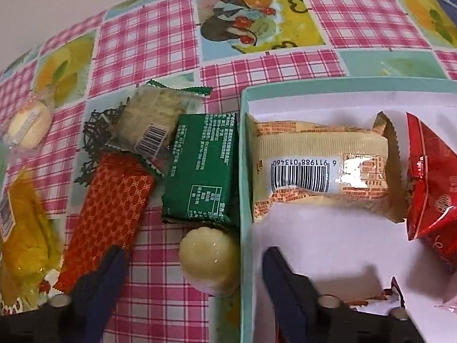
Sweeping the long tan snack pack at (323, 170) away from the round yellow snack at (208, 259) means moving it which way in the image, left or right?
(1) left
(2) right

(2)

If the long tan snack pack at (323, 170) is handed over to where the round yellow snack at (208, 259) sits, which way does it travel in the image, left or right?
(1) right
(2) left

(2)

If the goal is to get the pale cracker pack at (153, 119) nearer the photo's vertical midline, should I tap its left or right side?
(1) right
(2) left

(2)

